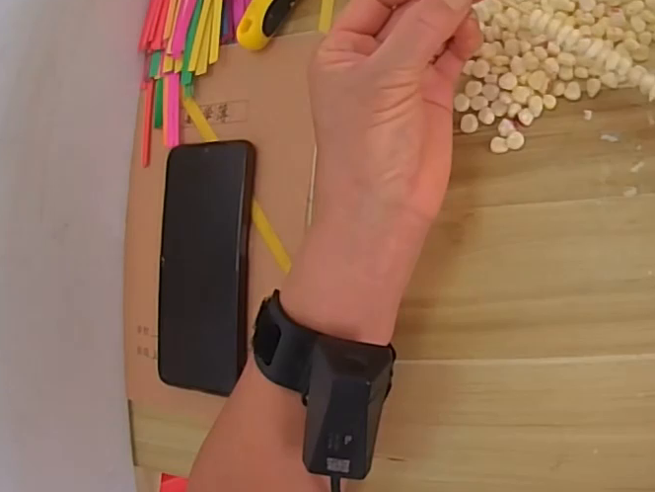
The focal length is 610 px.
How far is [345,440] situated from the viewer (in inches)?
9.99

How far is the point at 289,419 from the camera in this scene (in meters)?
0.295

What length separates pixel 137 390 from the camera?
0.439 metres

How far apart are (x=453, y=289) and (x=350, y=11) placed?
6.11 inches

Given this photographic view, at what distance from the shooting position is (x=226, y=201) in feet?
1.290

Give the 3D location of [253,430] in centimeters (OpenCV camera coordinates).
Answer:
(-4.2, 9.2, 30.0)

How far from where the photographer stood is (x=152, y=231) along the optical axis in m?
0.425

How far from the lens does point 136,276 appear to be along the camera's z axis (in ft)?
1.425

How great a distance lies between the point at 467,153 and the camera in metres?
0.320

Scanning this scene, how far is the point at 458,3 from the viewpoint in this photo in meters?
0.247

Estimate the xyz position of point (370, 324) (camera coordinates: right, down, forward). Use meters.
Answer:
(0.020, 0.036, 0.284)

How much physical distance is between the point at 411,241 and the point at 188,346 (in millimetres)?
198

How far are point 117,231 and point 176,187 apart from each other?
0.229ft

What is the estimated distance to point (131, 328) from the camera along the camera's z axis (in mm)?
437

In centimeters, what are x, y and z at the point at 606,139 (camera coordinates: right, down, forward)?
(14.2, -5.6, 28.4)
